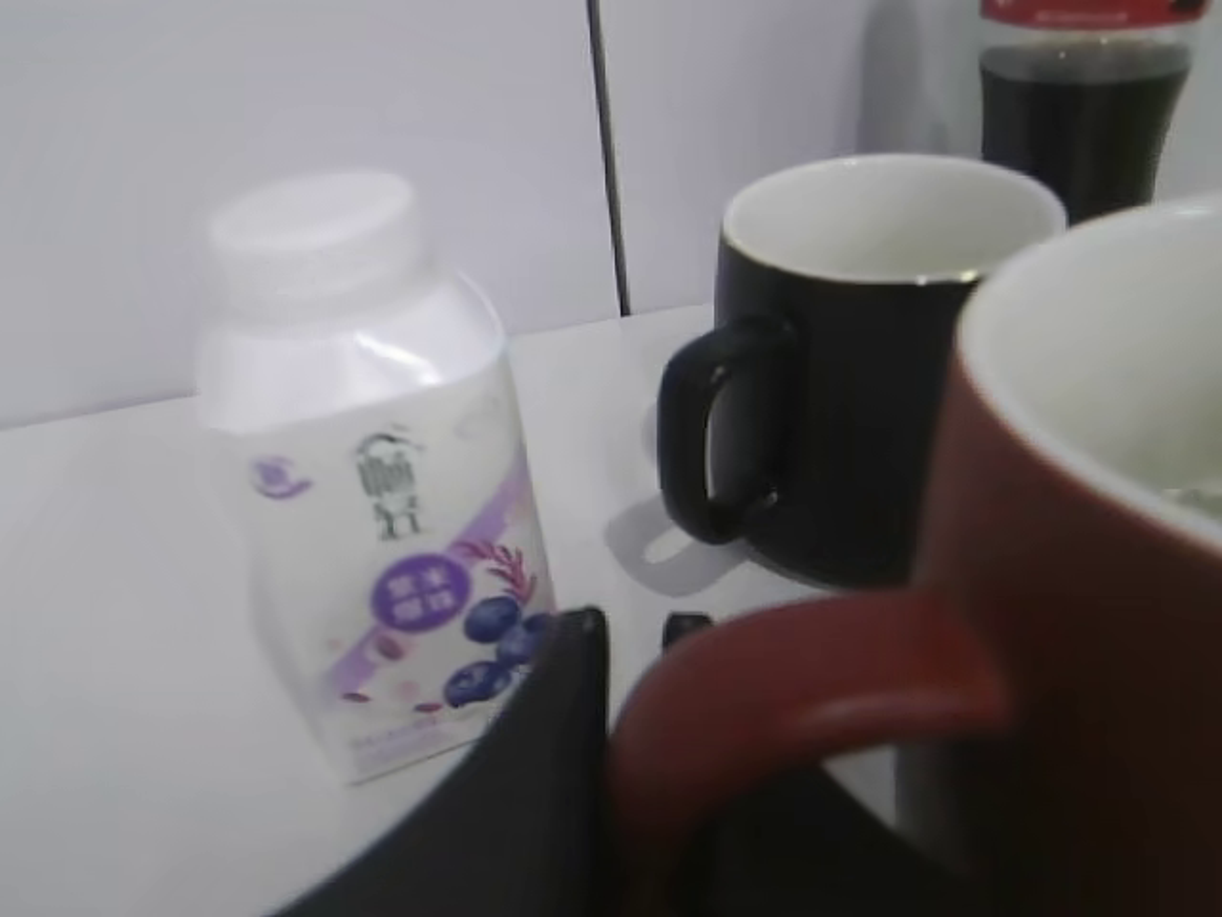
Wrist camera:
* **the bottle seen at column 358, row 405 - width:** 0.055 meters
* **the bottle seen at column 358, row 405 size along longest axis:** 0.122 meters
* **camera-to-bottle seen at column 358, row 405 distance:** 0.162 meters
